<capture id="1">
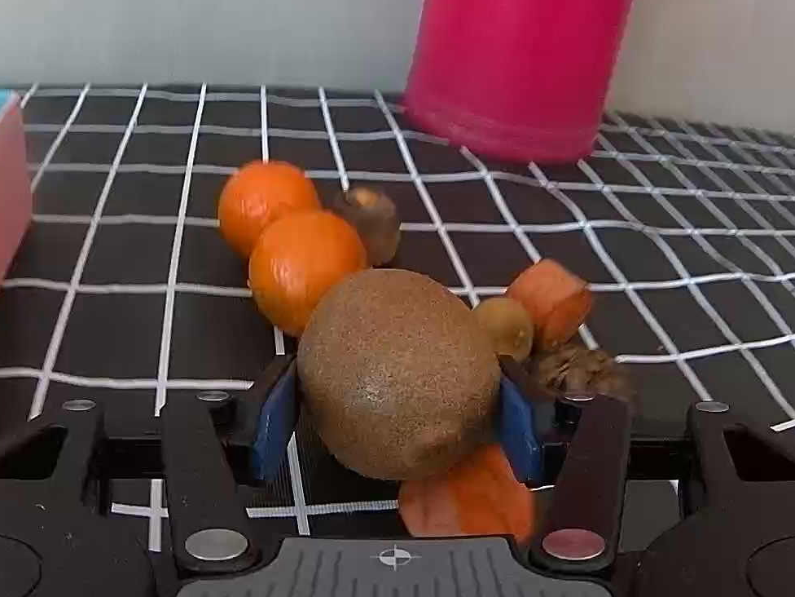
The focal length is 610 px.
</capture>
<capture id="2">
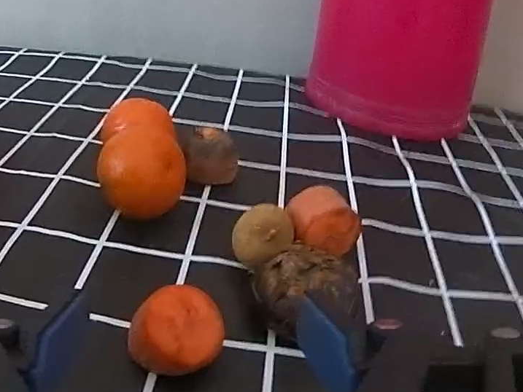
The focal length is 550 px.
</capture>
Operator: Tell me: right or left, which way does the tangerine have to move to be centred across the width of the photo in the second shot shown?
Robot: right
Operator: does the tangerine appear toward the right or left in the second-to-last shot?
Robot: left
